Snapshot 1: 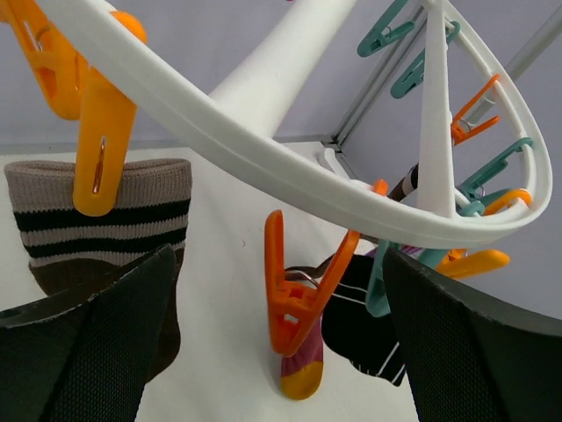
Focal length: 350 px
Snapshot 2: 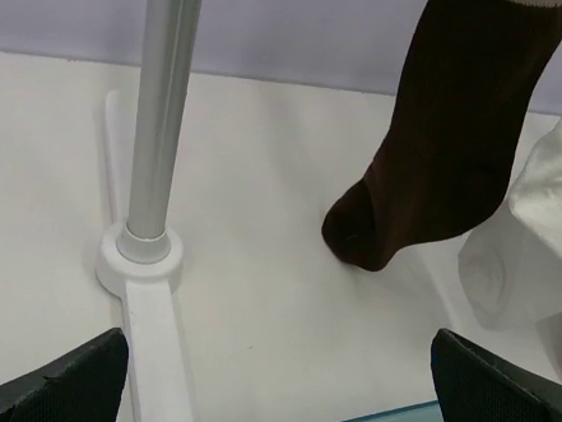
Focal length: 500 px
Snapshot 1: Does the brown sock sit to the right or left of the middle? left
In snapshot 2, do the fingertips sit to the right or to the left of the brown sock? left
